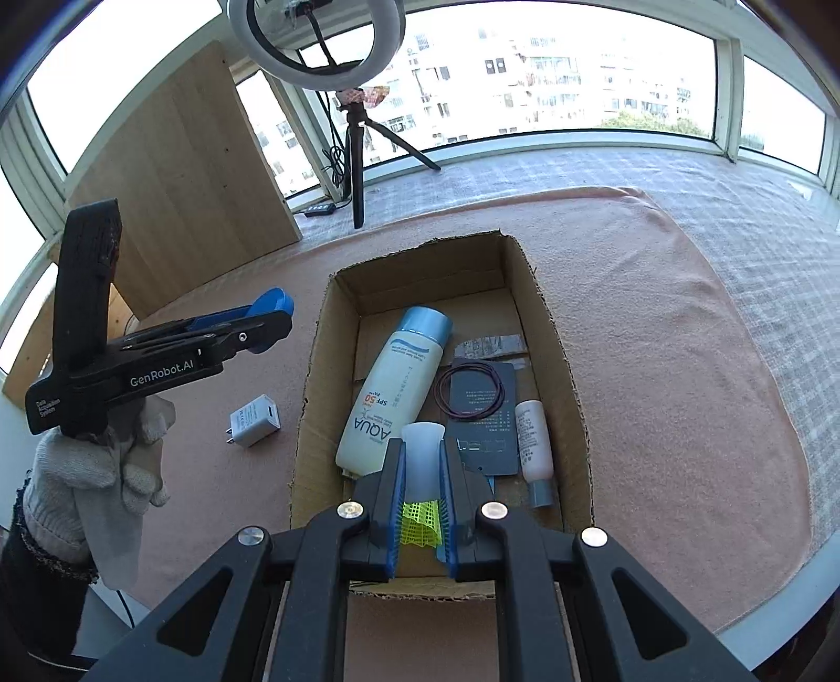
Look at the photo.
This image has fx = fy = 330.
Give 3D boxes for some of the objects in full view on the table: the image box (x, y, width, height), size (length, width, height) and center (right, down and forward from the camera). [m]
- white power adapter: [226, 395, 54, 52], [0.056, 0.033, 0.023], [-0.163, 0.080, 0.283] m

